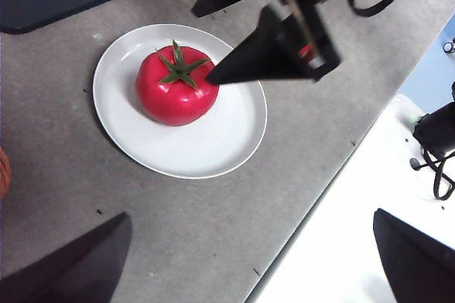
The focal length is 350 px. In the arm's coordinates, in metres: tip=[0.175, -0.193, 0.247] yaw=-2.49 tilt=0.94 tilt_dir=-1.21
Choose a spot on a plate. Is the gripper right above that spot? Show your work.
Plate: at (209, 147)
Going straight down, the gripper lands at: (161, 294)
Gap right in the image ≈ 0.030 m
Gap up in the image ≈ 0.145 m
Image right, in the arm's axes = (cos(yaw), sin(yaw)) = (cos(-2.49), sin(-2.49)) = (-0.795, -0.606)
Image up, in the arm's axes = (-sin(yaw), cos(yaw)) = (0.606, -0.795)
Move = gap right · image right + gap up · image up = 0.030 · (-0.795, -0.606) + 0.145 · (0.606, -0.795) = (0.064, -0.133) m
New position = tip + move = (0.175, -0.193) + (0.064, -0.133) = (0.239, -0.326) m
Distance to move = √(0.064² + (-0.133)²) = 0.148 m
Lined up (within 0.02 m)? 0.148 ≥ 0.02, so no
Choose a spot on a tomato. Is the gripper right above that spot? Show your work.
Tomato: at (176, 96)
Going straight down, the gripper lands at: (161, 294)
Gap right in the image ≈ -0.016 m, ignoring height (the point only appears right of the landing spot because of the viewpoint)
Gap up in the image ≈ 0.163 m
Image right, in the arm's axes = (cos(yaw), sin(yaw)) = (cos(-2.49), sin(-2.49)) = (-0.795, -0.606)
Image up, in the arm's axes = (-sin(yaw), cos(yaw)) = (0.606, -0.795)
Move = gap right · image right + gap up · image up = -0.016 · (-0.795, -0.606) + 0.163 · (0.606, -0.795) = (0.111, -0.120) m
New position = tip + move = (0.175, -0.193) + (0.111, -0.120) = (0.286, -0.313) m
Distance to move = √(0.111² + (-0.120)²) = 0.163 m
Lined up (within 0.02 m)? 0.163 ≥ 0.02, so no
